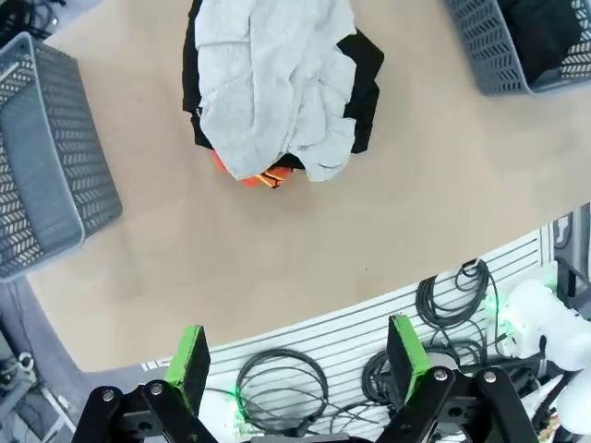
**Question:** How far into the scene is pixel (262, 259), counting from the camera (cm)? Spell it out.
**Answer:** forty-nine centimetres

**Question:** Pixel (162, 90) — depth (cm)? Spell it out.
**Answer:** forty-two centimetres

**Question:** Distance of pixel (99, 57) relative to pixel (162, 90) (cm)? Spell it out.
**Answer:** thirteen centimetres

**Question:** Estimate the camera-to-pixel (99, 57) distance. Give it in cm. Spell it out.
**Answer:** forty-one centimetres

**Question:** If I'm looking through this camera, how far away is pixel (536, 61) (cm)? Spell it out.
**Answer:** thirty-three centimetres

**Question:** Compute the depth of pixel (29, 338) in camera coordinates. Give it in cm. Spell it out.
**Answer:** one hundred fifty-one centimetres

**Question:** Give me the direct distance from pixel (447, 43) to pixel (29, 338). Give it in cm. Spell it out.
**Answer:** two hundred thirty-nine centimetres

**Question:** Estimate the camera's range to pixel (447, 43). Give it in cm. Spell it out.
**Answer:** forty-one centimetres

